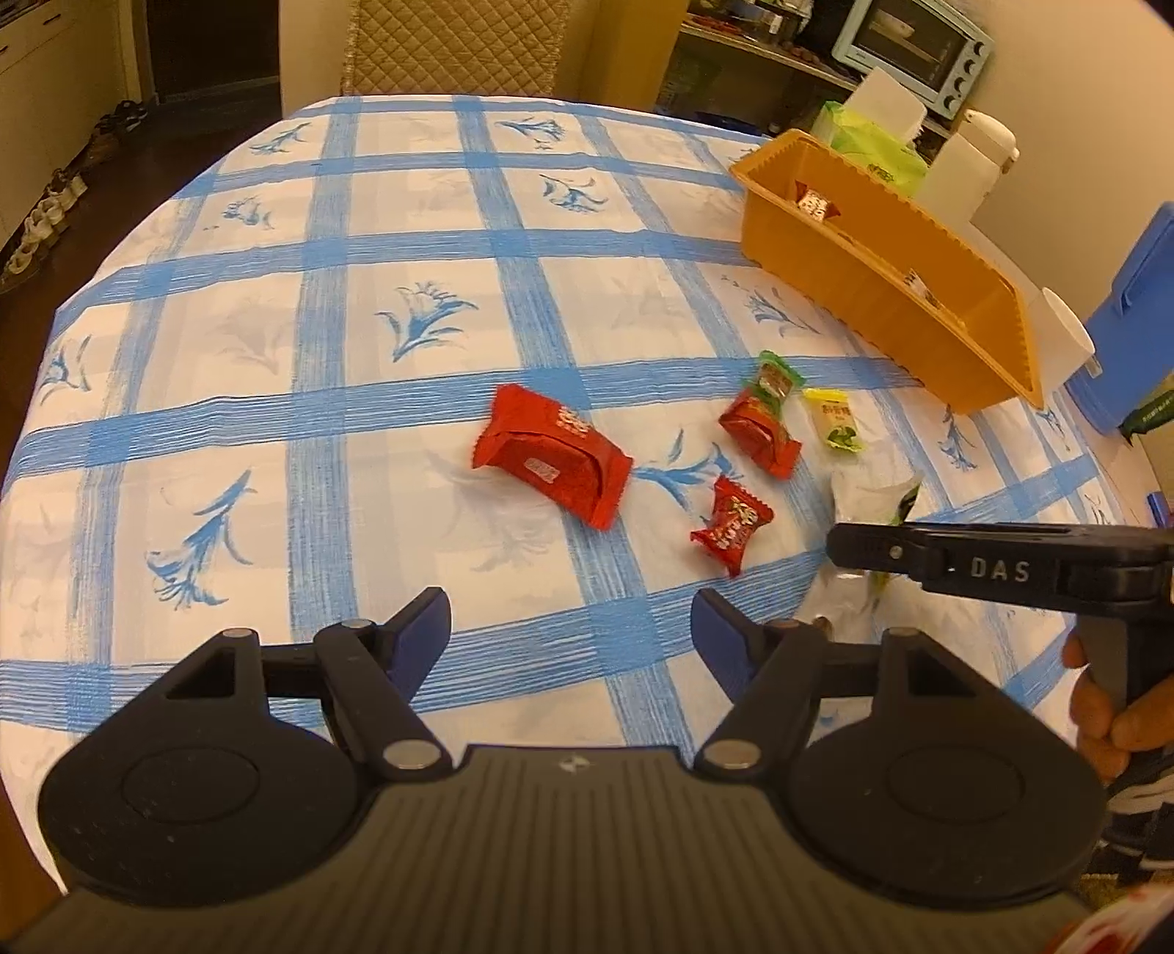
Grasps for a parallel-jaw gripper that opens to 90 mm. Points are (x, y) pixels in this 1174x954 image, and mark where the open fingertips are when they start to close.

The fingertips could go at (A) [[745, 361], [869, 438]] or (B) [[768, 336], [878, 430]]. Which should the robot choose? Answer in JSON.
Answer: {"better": "A", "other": "slips"}

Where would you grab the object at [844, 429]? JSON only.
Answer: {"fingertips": [[721, 383], [792, 420]]}

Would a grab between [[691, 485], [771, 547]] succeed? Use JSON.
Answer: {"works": true}

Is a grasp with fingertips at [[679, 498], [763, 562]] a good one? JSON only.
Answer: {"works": true}

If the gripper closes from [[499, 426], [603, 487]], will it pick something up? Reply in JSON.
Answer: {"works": false, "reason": "too_narrow"}

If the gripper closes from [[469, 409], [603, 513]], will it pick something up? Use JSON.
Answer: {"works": false, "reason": "slips"}

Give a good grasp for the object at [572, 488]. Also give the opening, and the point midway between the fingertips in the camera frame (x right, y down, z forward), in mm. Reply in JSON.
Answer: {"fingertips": [[453, 428], [649, 503]], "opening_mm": 90, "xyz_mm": [-9, 1, 231]}

